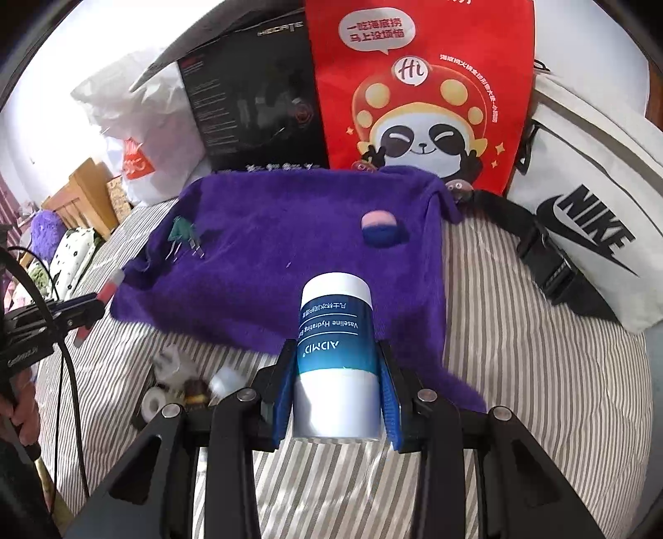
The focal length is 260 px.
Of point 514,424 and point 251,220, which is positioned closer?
point 514,424

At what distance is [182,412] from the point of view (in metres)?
0.064

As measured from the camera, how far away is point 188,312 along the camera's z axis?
7.13 inches

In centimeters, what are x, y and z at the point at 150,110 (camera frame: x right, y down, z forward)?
(-27.3, -25.1, 23.1)

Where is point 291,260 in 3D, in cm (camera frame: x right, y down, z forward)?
(-4.5, -2.1, 24.3)

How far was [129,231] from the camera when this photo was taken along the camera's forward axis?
349mm

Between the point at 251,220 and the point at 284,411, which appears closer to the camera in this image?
the point at 284,411

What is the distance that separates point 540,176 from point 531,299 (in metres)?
0.138

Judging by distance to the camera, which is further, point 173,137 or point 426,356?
point 173,137

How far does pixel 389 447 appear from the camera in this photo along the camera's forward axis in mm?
142

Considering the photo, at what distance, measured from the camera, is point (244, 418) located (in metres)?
0.066

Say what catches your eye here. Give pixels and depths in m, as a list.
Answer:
- tape roll [156,400]: 0.146 m
- blue-and-white Vaseline tube [337,332]: 0.098 m
- purple towel [290,232]: 0.267 m

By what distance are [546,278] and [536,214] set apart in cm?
8.4

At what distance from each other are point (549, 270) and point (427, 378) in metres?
0.170

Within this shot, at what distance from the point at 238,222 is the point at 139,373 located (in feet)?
0.689

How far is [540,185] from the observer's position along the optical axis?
0.649 ft

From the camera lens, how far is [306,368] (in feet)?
0.305

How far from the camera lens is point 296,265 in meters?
0.239
